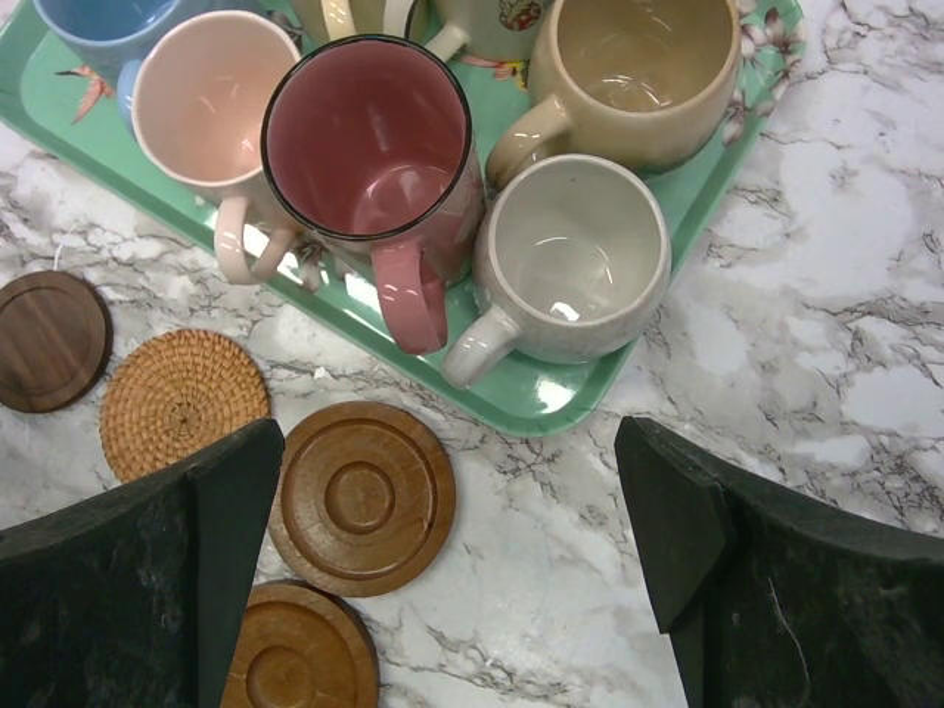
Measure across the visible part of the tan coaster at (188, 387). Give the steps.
True size ~ 10.3 cm
Edge pixels: (101, 431), (250, 359)
Size in pixels = sqrt((250 - 101)**2 + (431 - 359)**2) = 165 px
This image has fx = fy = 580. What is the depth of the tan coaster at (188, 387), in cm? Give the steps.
Distance = focal length * true size / size in pixels = 580 * 10.3 / 165 = 36.2 cm
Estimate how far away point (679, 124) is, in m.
0.259
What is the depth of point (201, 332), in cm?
35.2
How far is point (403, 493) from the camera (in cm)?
32.7
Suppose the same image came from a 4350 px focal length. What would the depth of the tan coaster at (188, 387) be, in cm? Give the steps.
Distance = focal length * true size / size in pixels = 4350 * 10.3 / 165 = 271.5 cm
